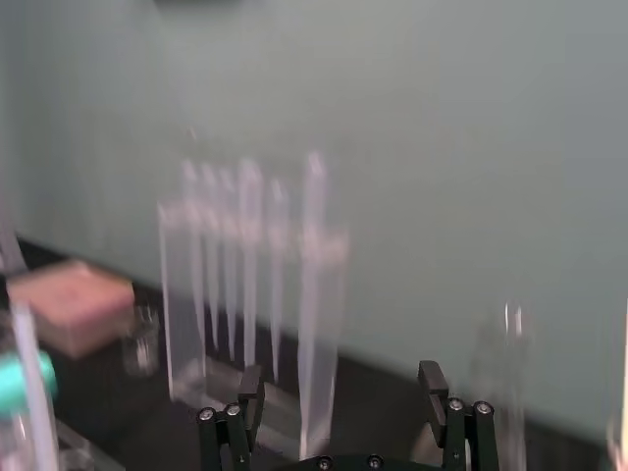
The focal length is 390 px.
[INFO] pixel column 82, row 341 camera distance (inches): 16.9
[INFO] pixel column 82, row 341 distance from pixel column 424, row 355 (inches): 21.5
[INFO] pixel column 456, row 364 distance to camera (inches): 26.9
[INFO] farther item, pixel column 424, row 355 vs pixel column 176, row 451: pixel column 424, row 355
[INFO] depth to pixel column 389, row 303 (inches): 28.3
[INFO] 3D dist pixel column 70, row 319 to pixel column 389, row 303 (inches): 19.8
